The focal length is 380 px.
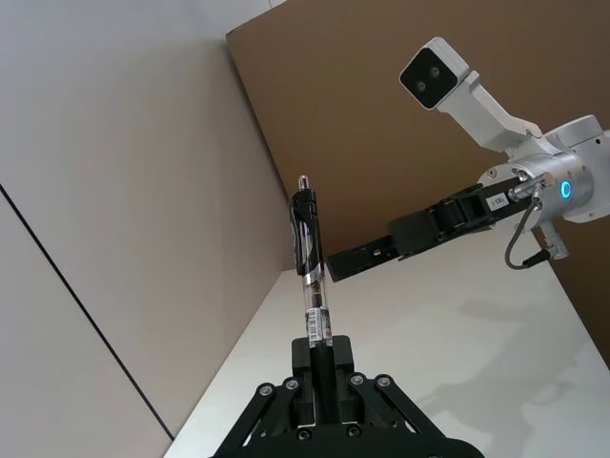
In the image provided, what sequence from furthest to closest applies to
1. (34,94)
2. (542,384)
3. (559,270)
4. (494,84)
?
(559,270)
(494,84)
(34,94)
(542,384)

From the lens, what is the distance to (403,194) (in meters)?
0.795

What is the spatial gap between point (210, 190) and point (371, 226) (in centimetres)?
37.0

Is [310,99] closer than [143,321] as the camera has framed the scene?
No

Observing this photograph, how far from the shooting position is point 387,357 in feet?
1.637

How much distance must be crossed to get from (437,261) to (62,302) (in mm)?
574

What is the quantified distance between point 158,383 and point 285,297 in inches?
11.96

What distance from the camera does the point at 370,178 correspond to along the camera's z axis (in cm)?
80.4

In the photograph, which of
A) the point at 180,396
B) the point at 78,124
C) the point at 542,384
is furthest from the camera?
the point at 180,396

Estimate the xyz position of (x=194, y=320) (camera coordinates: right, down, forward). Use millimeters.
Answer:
(-172, 148, 575)

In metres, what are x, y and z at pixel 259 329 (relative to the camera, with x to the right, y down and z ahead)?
(-0.084, 0.188, 0.666)

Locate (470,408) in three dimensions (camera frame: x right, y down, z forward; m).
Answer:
(0.170, 0.193, 0.388)

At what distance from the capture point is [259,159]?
86.5cm

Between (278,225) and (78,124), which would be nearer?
(78,124)

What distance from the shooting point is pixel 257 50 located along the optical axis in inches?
30.09

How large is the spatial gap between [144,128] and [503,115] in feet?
1.588

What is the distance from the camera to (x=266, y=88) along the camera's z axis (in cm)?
79.3

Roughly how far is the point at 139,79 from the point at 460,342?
0.596 meters

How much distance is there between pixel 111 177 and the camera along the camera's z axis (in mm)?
494

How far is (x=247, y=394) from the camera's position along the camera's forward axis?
0.522m

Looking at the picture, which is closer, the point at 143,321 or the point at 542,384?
the point at 542,384

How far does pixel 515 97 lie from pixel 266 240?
54.8 centimetres

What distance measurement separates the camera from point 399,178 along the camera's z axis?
784 mm
